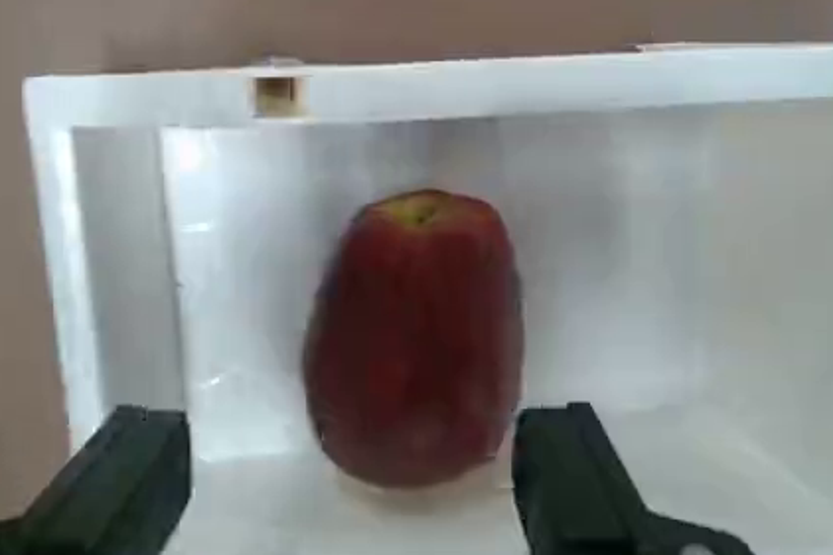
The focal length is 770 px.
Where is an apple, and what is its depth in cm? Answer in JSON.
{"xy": [415, 342], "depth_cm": 20.7}
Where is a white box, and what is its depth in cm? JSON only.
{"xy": [83, 269], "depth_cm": 19.5}
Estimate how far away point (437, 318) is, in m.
0.208
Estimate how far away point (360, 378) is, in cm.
20.9
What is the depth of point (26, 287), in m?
0.254
